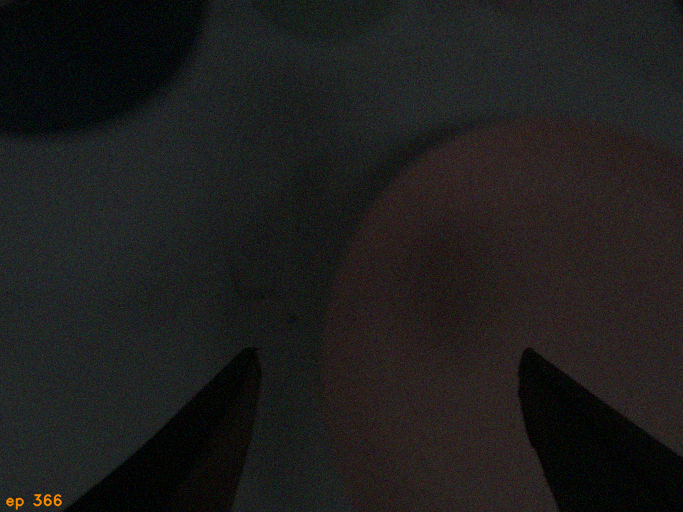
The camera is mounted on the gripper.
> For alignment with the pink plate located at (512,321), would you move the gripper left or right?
right
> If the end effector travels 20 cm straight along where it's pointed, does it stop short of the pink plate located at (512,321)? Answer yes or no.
No.
